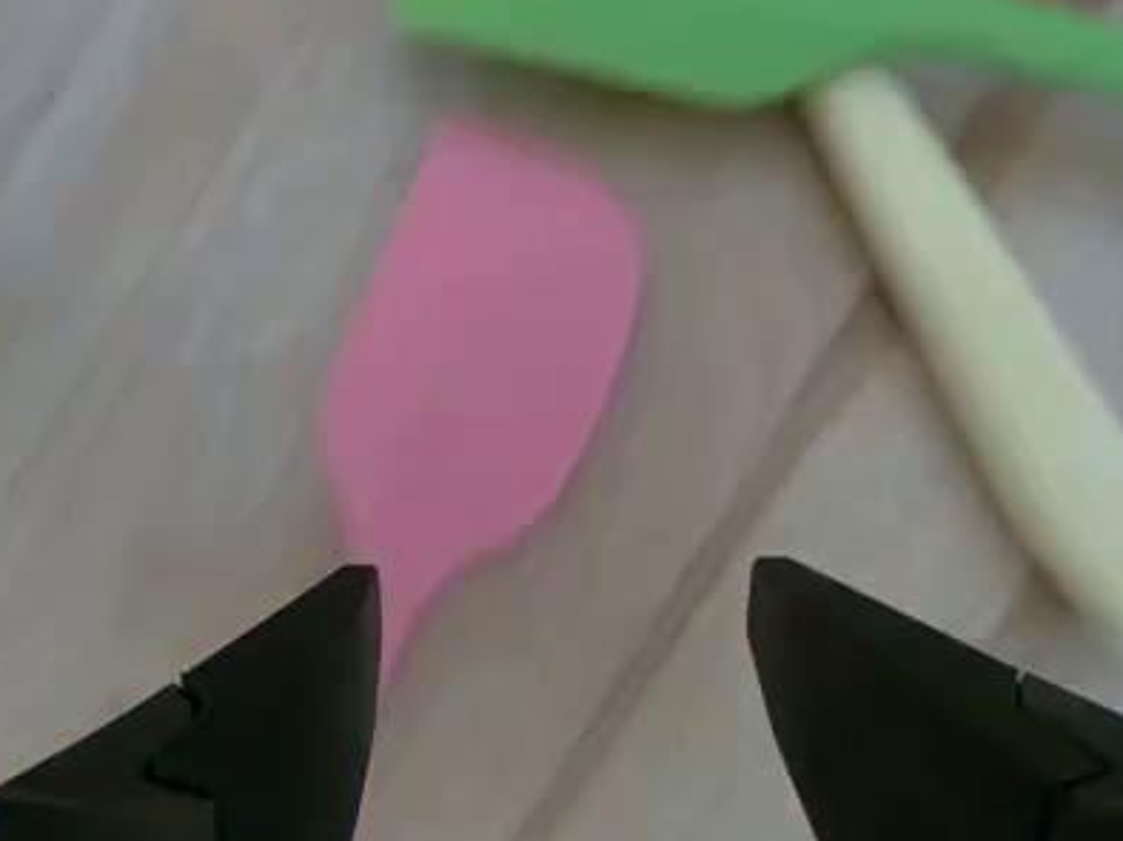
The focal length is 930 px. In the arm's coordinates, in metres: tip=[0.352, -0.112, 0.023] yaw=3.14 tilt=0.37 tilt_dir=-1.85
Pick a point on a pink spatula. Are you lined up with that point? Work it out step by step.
Pink spatula: pixel (480, 363)
Going straight down, the gripper lands at: (523, 562)
Offset right in the image ~ -0.007 m
Offset up in the image ~ 0.029 m
Image right, in the arm's axes = (cos(yaw), sin(yaw)) = (cos(3.14), sin(3.14)) = (-1.000, 0.002)
Image up, in the arm's axes = (-sin(yaw), cos(yaw)) = (-0.002, -1.000)
Move = offset right * image right + offset up * image up = -0.007 * (-1.000, 0.002) + 0.029 * (-0.002, -1.000) = (0.007, -0.029) m
New position = tip + move = (0.352, -0.112) + (0.007, -0.029) = (0.359, -0.141) m
Length of the move = sqrt(0.007**2 + (-0.029)**2) = 0.030 m
Lined up (within 0.02 m)? 0.030 >= 0.02, so no
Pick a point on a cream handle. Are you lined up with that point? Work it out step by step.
Cream handle: pixel (1007, 397)
Going straight down, the gripper lands at: (523, 562)
Offset right in the image ~ 0.066 m
Offset up in the image ~ 0.024 m
Image right, in the arm's axes = (cos(yaw), sin(yaw)) = (cos(3.14), sin(3.14)) = (-1.000, 0.002)
Image up, in the arm's axes = (-sin(yaw), cos(yaw)) = (-0.002, -1.000)
Move = offset right * image right + offset up * image up = 0.066 * (-1.000, 0.002) + 0.024 * (-0.002, -1.000) = (-0.066, -0.024) m
New position = tip + move = (0.352, -0.112) + (-0.066, -0.024) = (0.286, -0.136) m
Length of the move = sqrt((-0.066)**2 + (-0.024)**2) = 0.070 m
Lined up (within 0.02 m)? 0.070 >= 0.02, so no
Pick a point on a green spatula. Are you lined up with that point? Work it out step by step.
Green spatula: pixel (839, 24)
Going straight down, the gripper lands at: (523, 562)
Offset right in the image ~ 0.041 m
Offset up in the image ~ 0.074 m
Image right, in the arm's axes = (cos(yaw), sin(yaw)) = (cos(3.14), sin(3.14)) = (-1.000, 0.002)
Image up, in the arm's axes = (-sin(yaw), cos(yaw)) = (-0.002, -1.000)
Move = offset right * image right + offset up * image up = 0.041 * (-1.000, 0.002) + 0.074 * (-0.002, -1.000) = (-0.041, -0.074) m
New position = tip + move = (0.352, -0.112) + (-0.041, -0.074) = (0.311, -0.186) m
Length of the move = sqrt((-0.041)**2 + (-0.074)**2) = 0.085 m
Lined up (within 0.02 m)? 0.085 >= 0.02, so no
